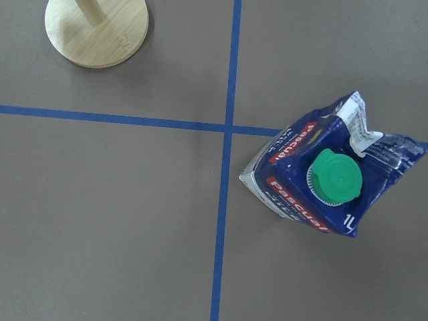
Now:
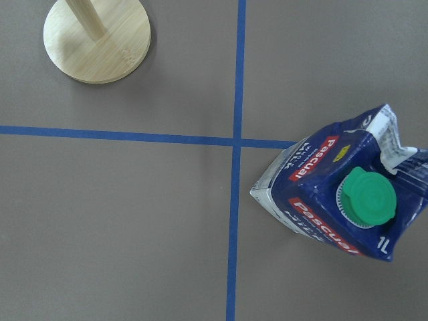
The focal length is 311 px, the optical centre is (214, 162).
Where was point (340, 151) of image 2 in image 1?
[314, 135]
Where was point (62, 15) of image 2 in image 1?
[63, 0]
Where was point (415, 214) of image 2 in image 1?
[379, 194]
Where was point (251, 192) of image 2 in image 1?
[240, 176]
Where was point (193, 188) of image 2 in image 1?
[185, 171]
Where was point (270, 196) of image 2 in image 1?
[254, 178]
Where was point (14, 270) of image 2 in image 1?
[13, 243]
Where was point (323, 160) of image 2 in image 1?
[301, 144]
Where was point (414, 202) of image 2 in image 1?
[379, 183]
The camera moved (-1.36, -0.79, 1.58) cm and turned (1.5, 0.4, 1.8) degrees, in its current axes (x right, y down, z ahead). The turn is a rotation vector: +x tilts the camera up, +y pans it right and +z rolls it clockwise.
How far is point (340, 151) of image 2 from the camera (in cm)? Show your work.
In image 1: (314, 135)
Lens distortion: small
Without the rotation = (314, 135) rotated by (-1.5, -0.4, -1.8) degrees = (311, 140)
Disparity in x = 311 − 340 = -29 px
Pixels from centre = 311 − 214 = 97 px
Depth = (focal length × move right − pixels from centre × move ahead) ÷ disparity = (311 × (-1.36) − 97 × 1.58) ÷ (-29) = (-422.96 − 153.26) ÷ (-29) = -576.22 ÷ (-29) = 19.9 cm
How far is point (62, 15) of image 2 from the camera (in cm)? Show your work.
In image 1: (63, 0)
Lens distortion: small
Without the rotation = (63, 0) rotated by (-1.5, -0.4, -1.8) degrees = (57, 14)
Disparity in x = 57 − 62 = -5 px, too small to triangulate
Estimated depth ≈ 37.2 cm
